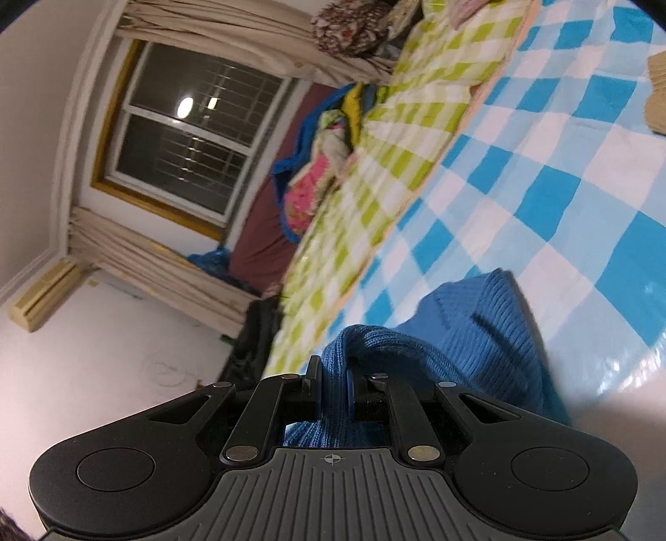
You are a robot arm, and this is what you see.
[request] Estimate the camera's range to the surface at column 214, row 220. Answer in m.
[reply] Approximately 2.46 meters
[request] Taking depth into account, what's the distance between the surface at column 194, row 165 and the surface at column 589, row 338? Answer in m.
[reply] Approximately 2.69 meters
[request] Estimate the camera's range to the surface at column 335, row 164. Answer in m.
[reply] Approximately 1.47 meters
[request] How long would a straight line from the surface at column 383, row 324 to the surface at column 335, row 164 be? Answer in m.
[reply] Approximately 1.29 meters
[request] Which one is more in the foreground, the surface at column 147, row 246 or the surface at column 383, row 324?
[reply] The surface at column 383, row 324
[request] What is the Euclidean distance between the surface at column 147, row 246 and the surface at column 214, row 220? Answer in m.
[reply] Approximately 0.63 meters
[request] How far is the surface at column 518, row 221 beyond the surface at column 589, row 338 as seen from the camera? Answer in m.
[reply] Approximately 0.09 meters
[request] Please tell me the depth of the surface at column 194, row 165 as seen from the camera. Answer in m.
[reply] Approximately 2.25 meters
